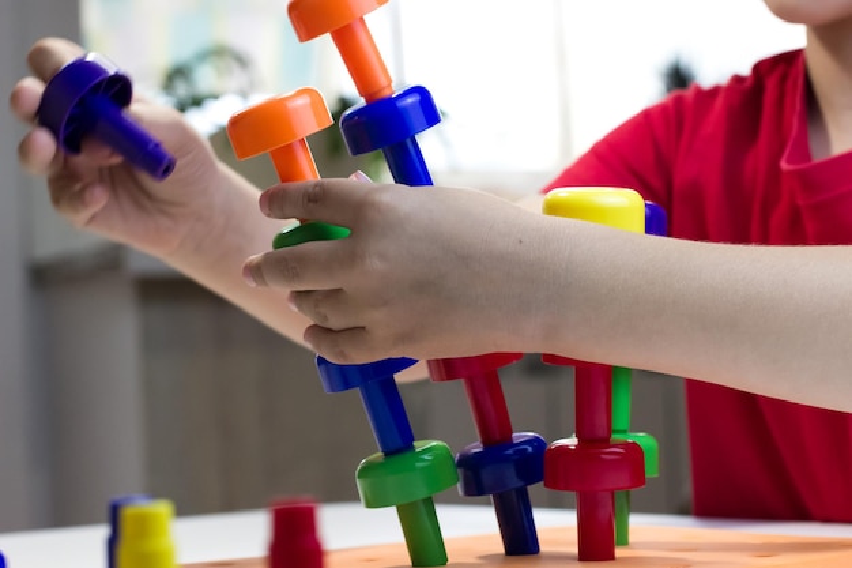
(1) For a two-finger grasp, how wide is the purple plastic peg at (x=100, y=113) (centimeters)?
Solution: 3.8
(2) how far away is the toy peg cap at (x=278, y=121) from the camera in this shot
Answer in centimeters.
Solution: 59.3
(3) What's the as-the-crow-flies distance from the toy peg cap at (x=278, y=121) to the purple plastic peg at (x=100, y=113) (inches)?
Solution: 4.9
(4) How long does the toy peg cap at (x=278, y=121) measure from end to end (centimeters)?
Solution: 3.5
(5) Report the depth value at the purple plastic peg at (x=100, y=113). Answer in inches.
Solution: 27.1
